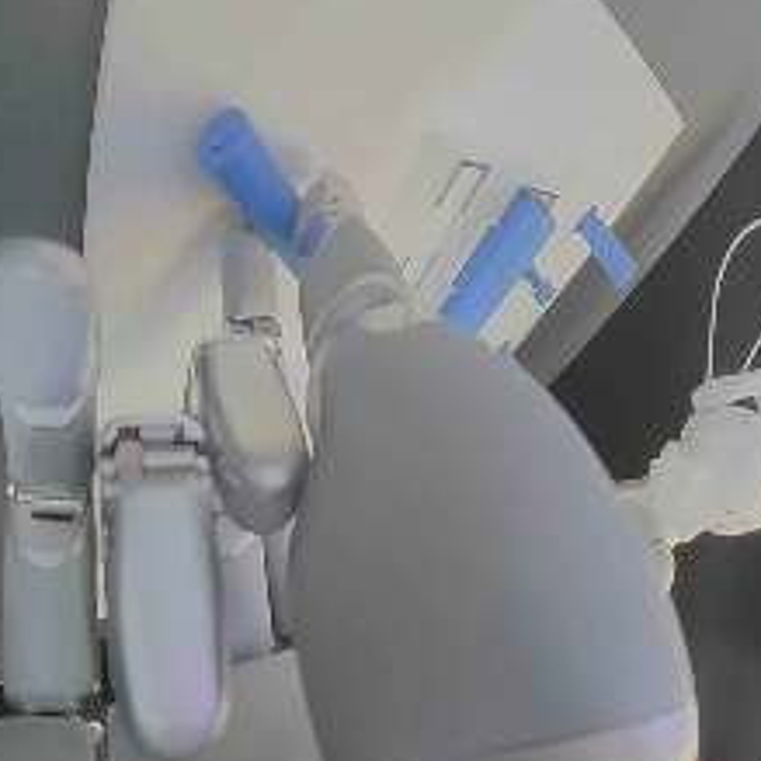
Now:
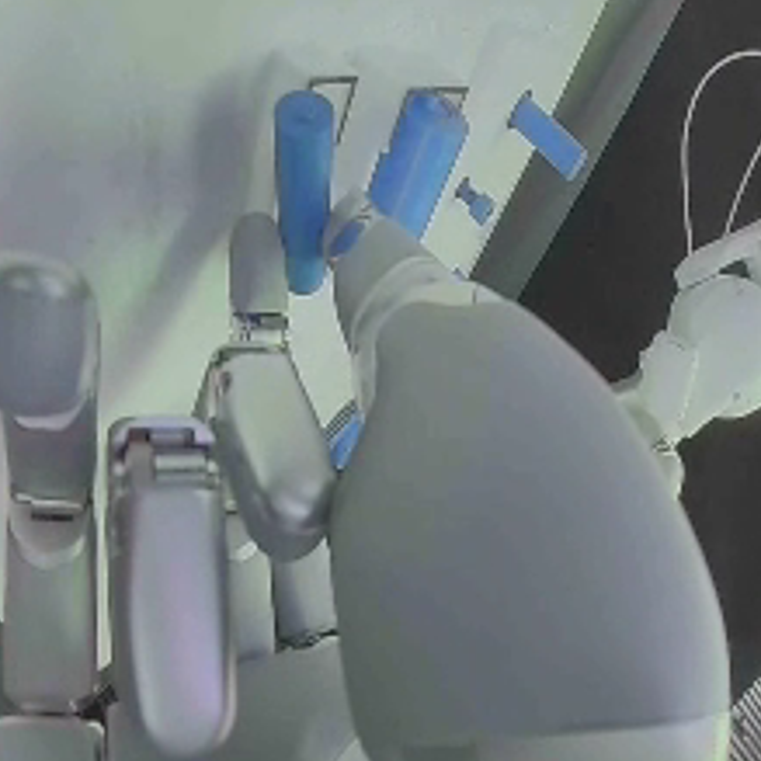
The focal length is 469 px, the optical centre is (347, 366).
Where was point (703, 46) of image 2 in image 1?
[749, 201]
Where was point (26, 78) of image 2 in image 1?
[308, 97]
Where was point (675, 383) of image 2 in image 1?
[678, 490]
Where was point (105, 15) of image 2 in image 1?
[364, 77]
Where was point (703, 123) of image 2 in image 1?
[737, 271]
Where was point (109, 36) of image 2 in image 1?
[361, 91]
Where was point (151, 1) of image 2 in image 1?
[389, 78]
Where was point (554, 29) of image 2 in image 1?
[625, 160]
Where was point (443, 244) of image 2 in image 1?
[505, 317]
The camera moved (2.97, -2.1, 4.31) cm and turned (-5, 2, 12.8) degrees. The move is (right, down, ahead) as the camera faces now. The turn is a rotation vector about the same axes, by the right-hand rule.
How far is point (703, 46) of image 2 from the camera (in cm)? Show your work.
Match in image 1: (749, 201)
Lens distortion: too large to triangulate
Estimated depth ≈ 47.7 cm
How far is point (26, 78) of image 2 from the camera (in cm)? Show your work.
Match in image 1: (308, 97)
Lens distortion: too large to triangulate
Estimated depth ≈ 6.6 cm
